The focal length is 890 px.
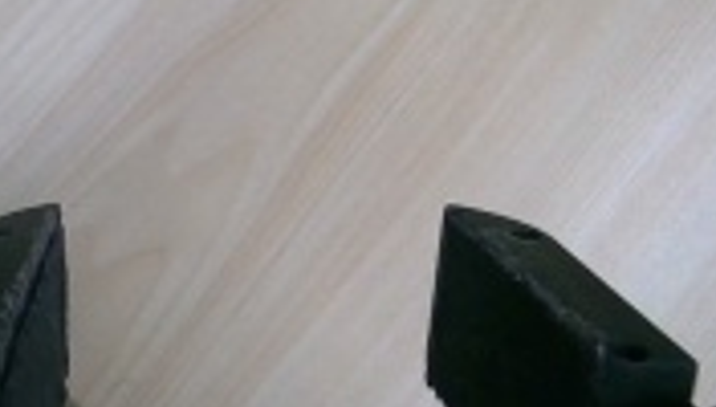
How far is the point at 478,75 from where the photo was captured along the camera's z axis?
286 mm

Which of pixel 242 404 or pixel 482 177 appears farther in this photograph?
pixel 482 177

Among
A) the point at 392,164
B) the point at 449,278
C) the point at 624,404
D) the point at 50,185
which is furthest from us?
the point at 392,164

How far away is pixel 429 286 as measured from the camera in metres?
0.275

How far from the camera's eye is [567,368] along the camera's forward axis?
0.265ft

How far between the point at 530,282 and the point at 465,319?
0.014 m

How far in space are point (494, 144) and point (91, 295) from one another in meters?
0.131

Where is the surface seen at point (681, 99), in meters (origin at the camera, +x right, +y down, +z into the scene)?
(0.097, -0.032, 0.298)

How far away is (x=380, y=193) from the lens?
0.904ft

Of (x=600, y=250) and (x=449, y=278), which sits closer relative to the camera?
(x=449, y=278)

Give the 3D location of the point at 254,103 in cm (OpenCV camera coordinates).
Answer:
(-3.2, -3.0, 27.1)

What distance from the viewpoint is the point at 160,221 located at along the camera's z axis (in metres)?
0.261

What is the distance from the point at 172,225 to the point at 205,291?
22 mm

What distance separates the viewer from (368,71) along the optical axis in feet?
0.915

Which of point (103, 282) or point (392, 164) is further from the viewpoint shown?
point (392, 164)

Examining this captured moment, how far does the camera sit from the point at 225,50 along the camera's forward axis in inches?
10.66

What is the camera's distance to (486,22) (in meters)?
0.288

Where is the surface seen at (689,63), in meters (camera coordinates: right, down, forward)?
(0.099, -0.043, 0.299)

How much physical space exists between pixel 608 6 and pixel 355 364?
13.6 centimetres

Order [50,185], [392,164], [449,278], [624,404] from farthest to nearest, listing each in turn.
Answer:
[392,164], [50,185], [449,278], [624,404]

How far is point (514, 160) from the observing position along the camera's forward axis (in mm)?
285

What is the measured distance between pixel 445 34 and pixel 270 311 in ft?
0.332

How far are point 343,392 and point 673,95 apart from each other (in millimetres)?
137
